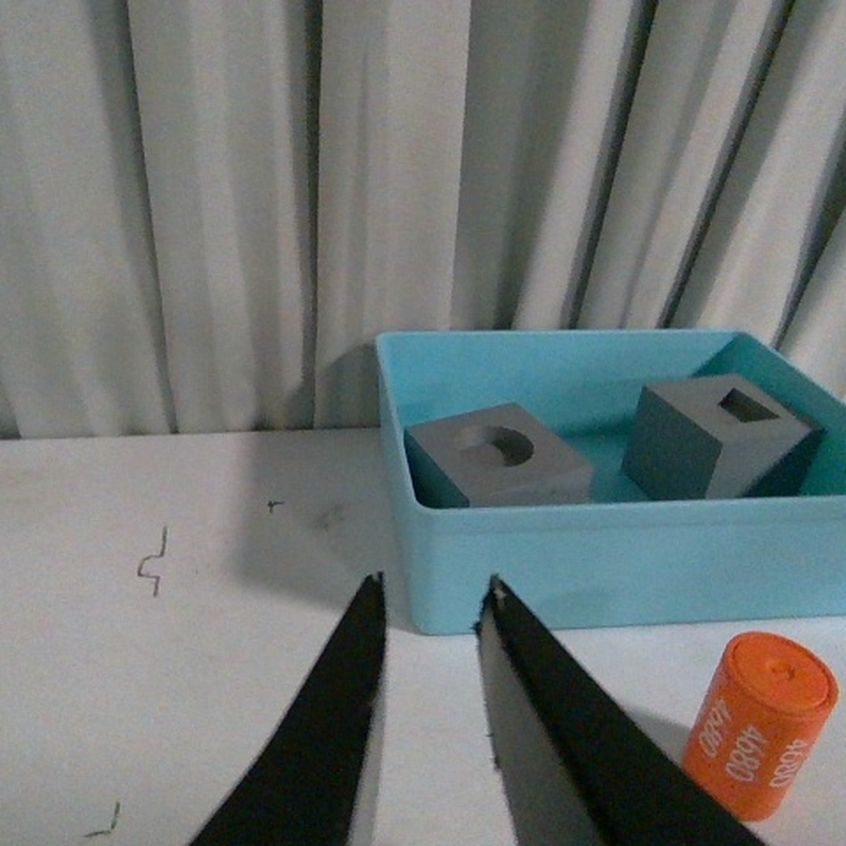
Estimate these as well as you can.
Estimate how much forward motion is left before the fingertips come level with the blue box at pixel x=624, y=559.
About 233mm, forward only.
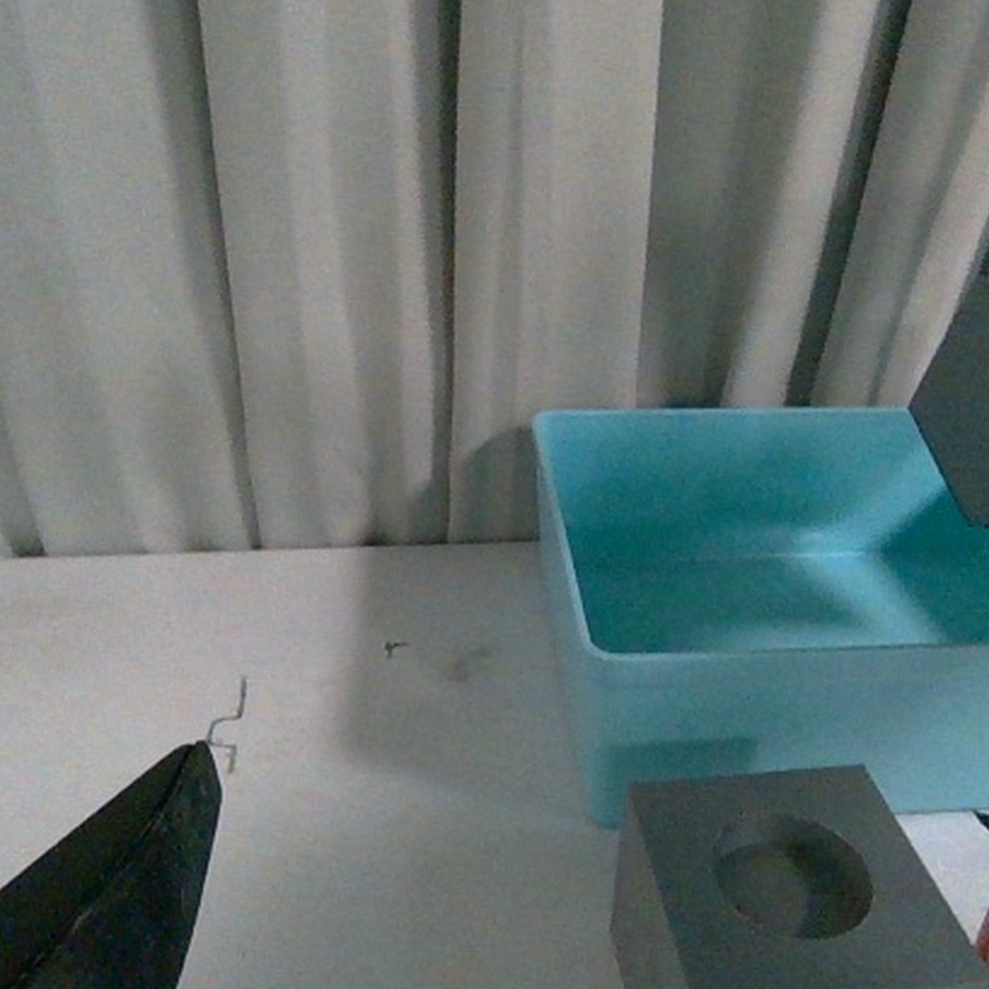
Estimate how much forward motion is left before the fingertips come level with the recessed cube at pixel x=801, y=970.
About 102mm, forward only.
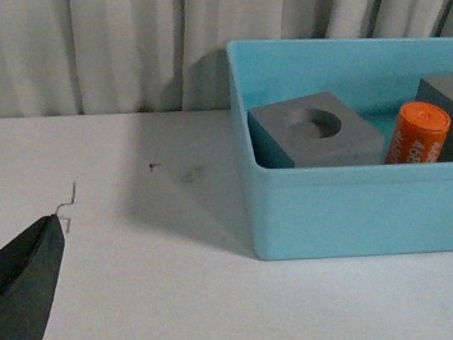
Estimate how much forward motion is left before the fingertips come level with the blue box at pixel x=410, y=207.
About 234mm, forward only.
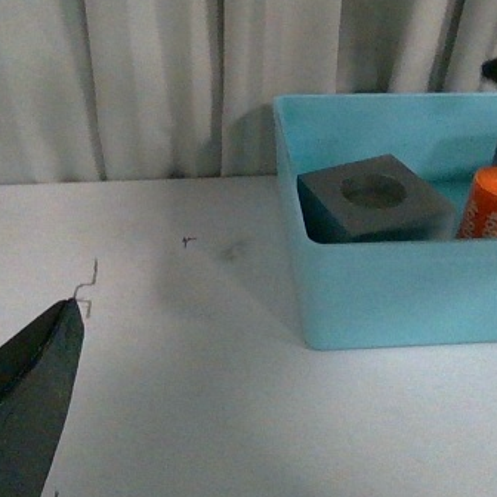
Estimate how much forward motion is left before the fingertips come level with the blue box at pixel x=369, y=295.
About 228mm, forward only.
